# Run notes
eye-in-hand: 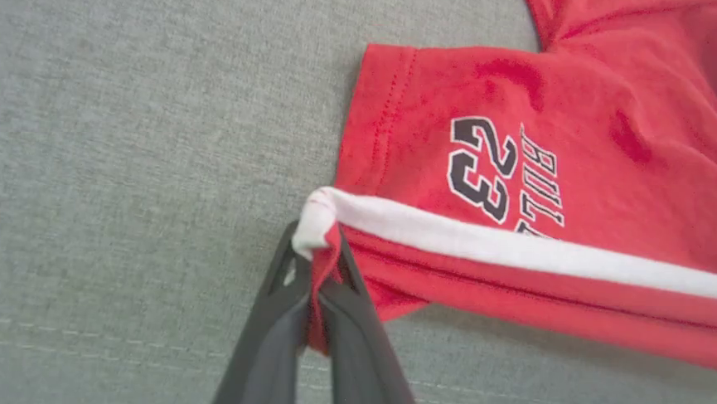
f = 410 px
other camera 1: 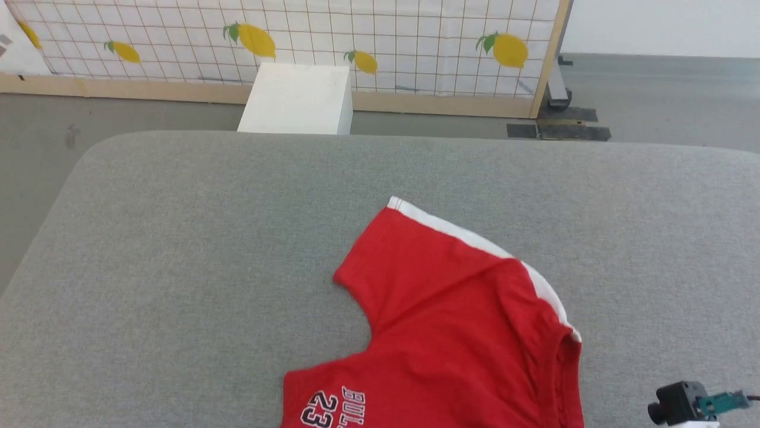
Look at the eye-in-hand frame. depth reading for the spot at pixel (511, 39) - 20.9 cm
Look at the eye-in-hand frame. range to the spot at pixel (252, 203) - 14.0 cm
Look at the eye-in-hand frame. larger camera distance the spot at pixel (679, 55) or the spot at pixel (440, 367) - the spot at pixel (679, 55)
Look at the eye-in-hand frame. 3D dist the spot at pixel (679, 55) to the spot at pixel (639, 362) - 18.5 cm
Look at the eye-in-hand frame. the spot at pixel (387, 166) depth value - 15.5 cm
